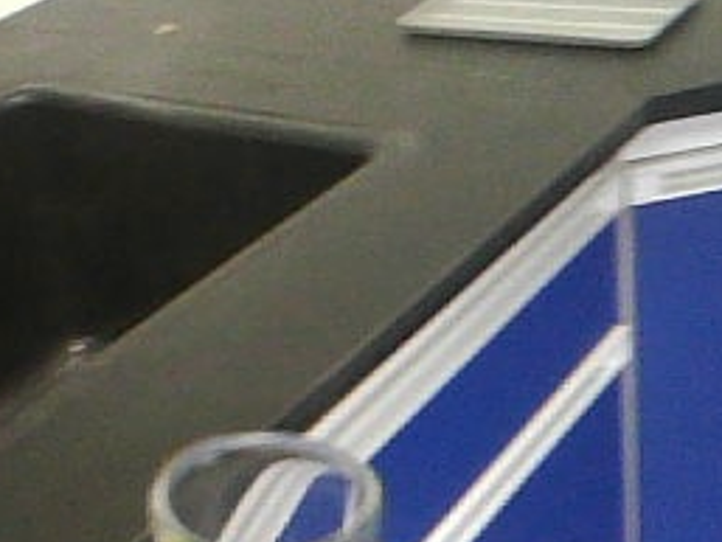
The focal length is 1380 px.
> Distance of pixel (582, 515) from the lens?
1206 millimeters
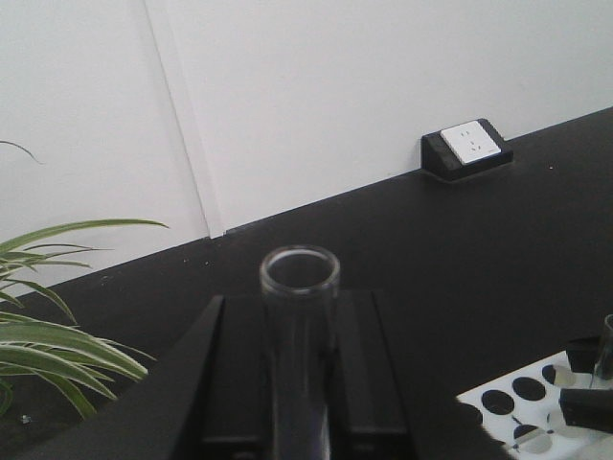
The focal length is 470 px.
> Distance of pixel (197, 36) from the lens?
708 millimeters
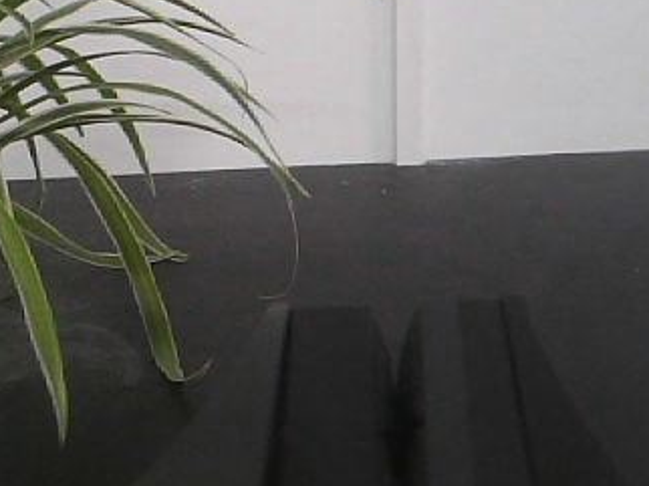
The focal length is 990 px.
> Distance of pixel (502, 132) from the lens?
928 millimeters
